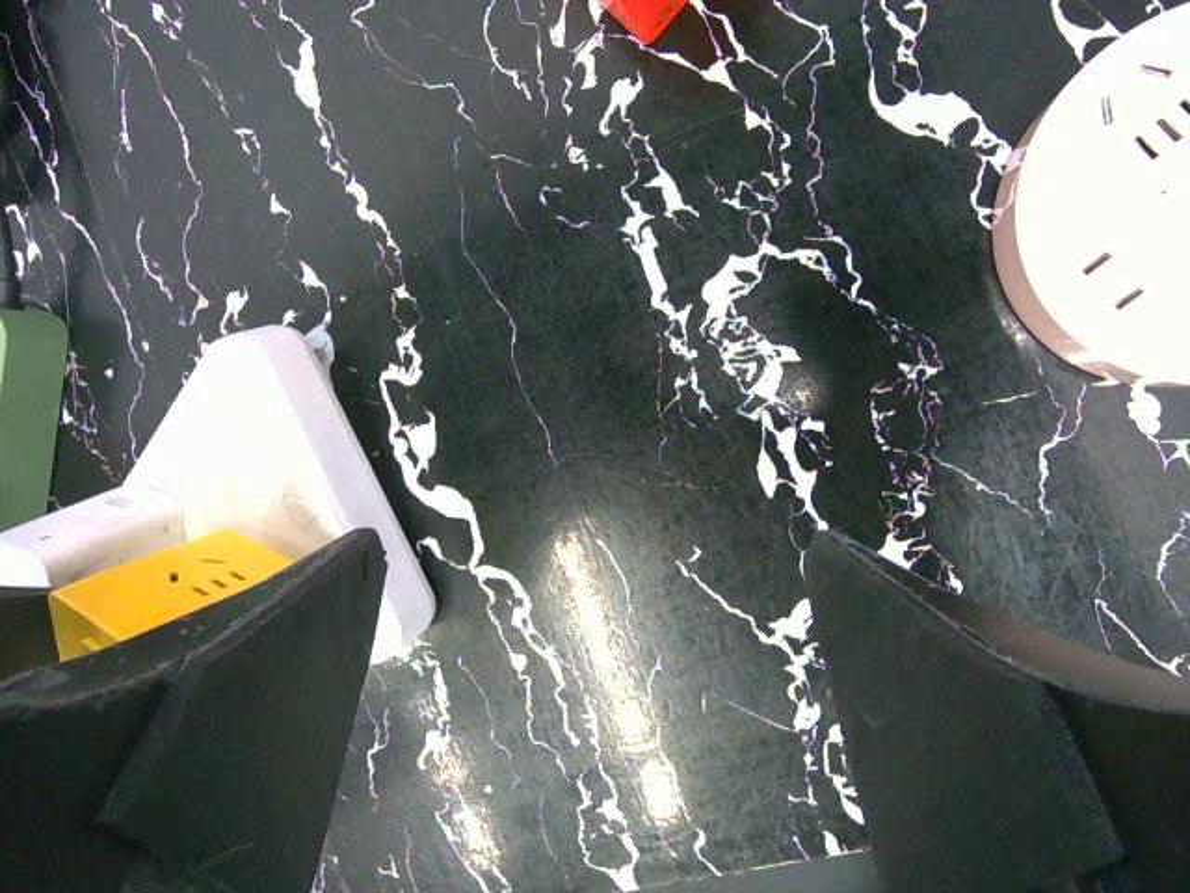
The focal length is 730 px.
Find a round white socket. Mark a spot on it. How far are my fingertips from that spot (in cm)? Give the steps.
Where the fingertips would meet: at (593, 549), depth ≈ 14.9 cm
Round white socket: at (1109, 224), depth ≈ 19.5 cm
Forward = object depth - fingertip depth = 19.5 - 14.9 = 4.6 cm
Right of the fingertips ≈ 13.9 cm
Down from the fingertips ≈ -8.2 cm
Distance = sqrt(forward^2 + right^2 + down^2) = sqrt(4.6^2 + 13.9^2 + (-8.2)^2) = 16.8 cm
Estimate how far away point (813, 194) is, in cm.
24.4
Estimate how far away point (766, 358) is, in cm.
25.4
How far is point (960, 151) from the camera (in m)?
0.230
